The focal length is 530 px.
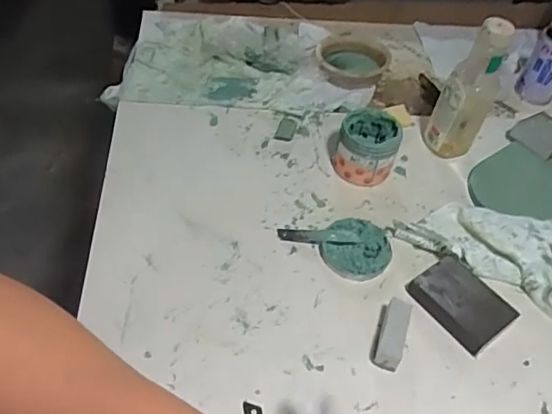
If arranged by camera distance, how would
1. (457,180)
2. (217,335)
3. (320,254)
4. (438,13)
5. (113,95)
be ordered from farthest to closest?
(438,13)
(113,95)
(457,180)
(320,254)
(217,335)

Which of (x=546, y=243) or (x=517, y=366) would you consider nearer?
(x=517, y=366)

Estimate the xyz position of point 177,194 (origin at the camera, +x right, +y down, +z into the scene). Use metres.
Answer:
(-0.126, -0.017, 0.683)

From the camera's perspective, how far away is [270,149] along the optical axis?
2.490ft

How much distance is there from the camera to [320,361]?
564 mm

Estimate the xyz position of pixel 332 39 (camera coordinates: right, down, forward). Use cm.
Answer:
(10.1, -30.0, 94.5)

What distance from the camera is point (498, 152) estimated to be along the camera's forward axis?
79.6 centimetres

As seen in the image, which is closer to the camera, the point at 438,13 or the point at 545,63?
the point at 545,63

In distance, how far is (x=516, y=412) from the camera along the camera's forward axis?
55.0 cm

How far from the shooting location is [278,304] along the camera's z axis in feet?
1.95

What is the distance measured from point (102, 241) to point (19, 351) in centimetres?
35.4

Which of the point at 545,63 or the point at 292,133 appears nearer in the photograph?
the point at 292,133

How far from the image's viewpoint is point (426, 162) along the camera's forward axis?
2.584 ft

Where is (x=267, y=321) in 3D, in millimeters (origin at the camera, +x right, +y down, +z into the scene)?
(-10, 123, 585)

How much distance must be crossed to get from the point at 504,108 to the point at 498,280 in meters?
0.39

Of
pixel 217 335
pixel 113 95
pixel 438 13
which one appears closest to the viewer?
pixel 217 335

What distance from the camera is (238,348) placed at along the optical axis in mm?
564

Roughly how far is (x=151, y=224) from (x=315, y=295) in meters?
0.21

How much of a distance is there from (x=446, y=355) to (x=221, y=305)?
0.25 meters

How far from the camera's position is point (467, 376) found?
0.57 meters

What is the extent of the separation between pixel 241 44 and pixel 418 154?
0.33 metres

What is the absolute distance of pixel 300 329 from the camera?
0.58 metres

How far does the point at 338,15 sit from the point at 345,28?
0.04m
